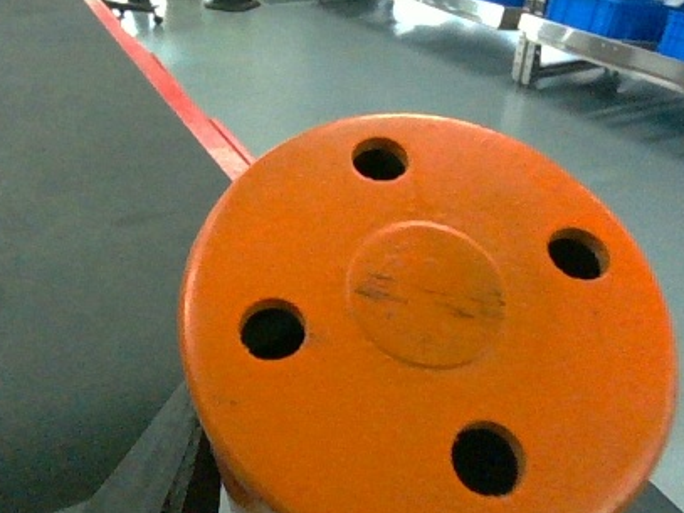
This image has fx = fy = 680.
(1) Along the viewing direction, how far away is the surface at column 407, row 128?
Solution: Approximately 0.071 meters.
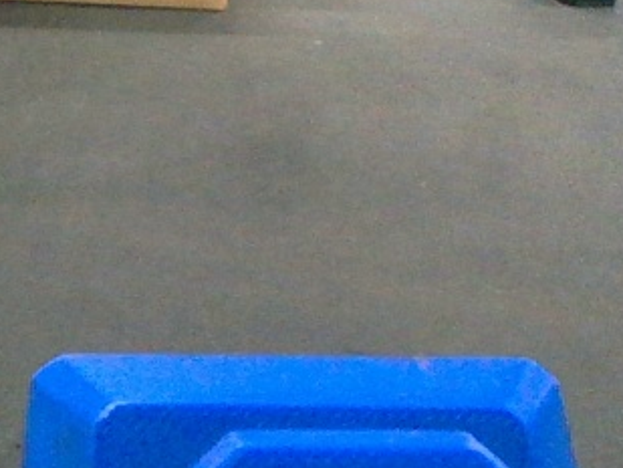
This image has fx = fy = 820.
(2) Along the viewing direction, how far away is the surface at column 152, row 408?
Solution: Approximately 0.064 meters.
